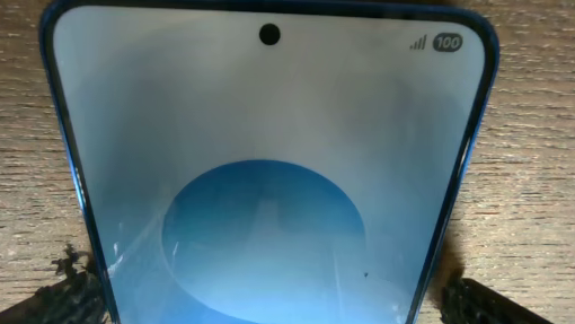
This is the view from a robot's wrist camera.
In this image, is the phone near 272,117 less than 12 centimetres from the tips of the fingers? (yes/no)

yes

